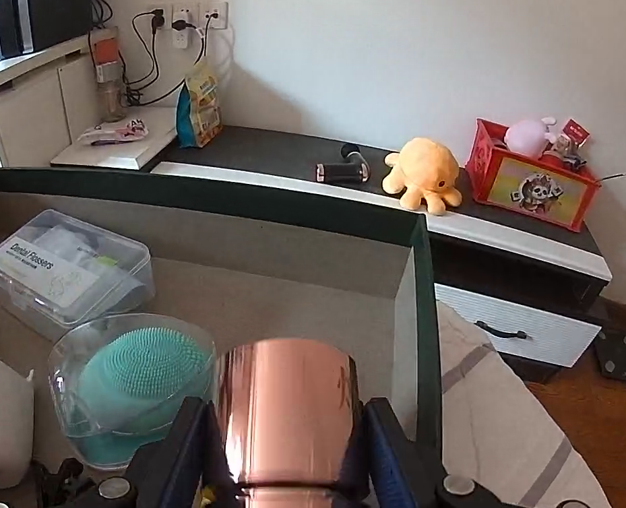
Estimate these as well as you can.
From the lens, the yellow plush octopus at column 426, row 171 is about 899 mm away.
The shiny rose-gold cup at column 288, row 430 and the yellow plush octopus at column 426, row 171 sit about 880 mm from each other.
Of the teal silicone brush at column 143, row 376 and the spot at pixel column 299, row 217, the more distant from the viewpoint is the spot at pixel column 299, row 217.
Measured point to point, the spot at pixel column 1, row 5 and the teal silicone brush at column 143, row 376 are 1162 mm apart.
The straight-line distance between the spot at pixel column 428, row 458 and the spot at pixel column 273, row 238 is 147 mm.
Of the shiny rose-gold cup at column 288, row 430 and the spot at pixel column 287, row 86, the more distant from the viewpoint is the spot at pixel column 287, row 86.
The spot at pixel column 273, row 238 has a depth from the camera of 213 mm.
